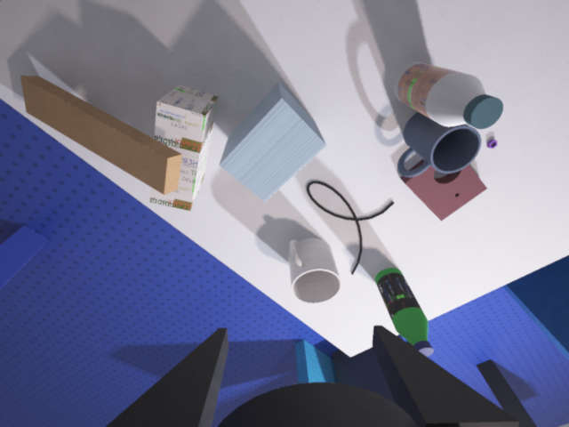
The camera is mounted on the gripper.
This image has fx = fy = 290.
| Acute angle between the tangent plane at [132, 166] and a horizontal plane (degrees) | 30 |
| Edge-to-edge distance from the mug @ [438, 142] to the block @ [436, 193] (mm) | 9 |
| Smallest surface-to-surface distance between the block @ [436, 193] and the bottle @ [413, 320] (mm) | 145 |
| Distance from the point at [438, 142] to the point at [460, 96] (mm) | 176 |
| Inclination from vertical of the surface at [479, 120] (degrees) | 90 |
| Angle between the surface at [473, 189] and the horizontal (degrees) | 0 |
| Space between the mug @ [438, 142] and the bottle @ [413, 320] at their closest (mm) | 254 |
